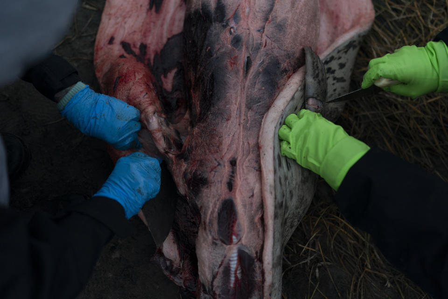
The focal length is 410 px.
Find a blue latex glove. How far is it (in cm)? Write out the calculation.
Pixel: (101, 117)
Endpoints: (64, 96), (141, 145)
Size in pixels = √((141 - 64)² + (145 - 96)²) = 91 px
Physical size ≈ 20.6 cm
Depth = focal length × physical size / size in pixels = 410 × 20.6 / 91 = 92.8 cm
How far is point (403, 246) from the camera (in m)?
0.690
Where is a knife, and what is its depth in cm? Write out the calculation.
Pixel: (366, 91)
Endpoints: (325, 102), (398, 81)
Size in pixels = √((398 - 325)² + (102 - 81)²) = 76 px
Physical size ≈ 16.4 cm
Depth = focal length × physical size / size in pixels = 410 × 16.4 / 76 = 88.5 cm
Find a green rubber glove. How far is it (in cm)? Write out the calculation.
Pixel: (320, 146)
Endpoints: (283, 124), (352, 165)
Size in pixels = √((352 - 283)² + (165 - 124)²) = 80 px
Physical size ≈ 15.3 cm
Depth = focal length × physical size / size in pixels = 410 × 15.3 / 80 = 78.4 cm
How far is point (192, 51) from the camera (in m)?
0.933
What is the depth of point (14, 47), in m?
0.668
